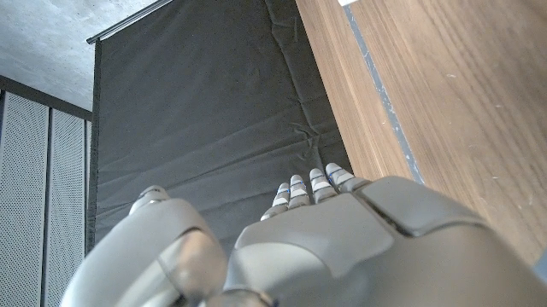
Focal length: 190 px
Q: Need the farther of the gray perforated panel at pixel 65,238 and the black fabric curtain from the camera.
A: the gray perforated panel
